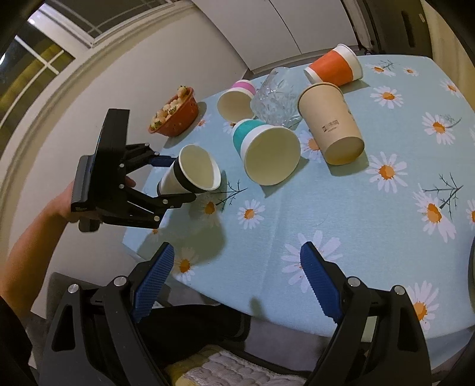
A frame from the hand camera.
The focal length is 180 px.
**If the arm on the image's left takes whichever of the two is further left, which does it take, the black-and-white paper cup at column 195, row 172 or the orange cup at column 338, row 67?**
the black-and-white paper cup

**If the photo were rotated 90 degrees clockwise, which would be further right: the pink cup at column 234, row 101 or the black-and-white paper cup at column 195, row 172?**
the pink cup

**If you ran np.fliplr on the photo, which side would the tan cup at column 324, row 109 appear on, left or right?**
left

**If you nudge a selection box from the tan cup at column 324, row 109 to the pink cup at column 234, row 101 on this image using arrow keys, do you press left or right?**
left

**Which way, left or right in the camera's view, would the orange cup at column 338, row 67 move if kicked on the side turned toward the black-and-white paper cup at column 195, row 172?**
right

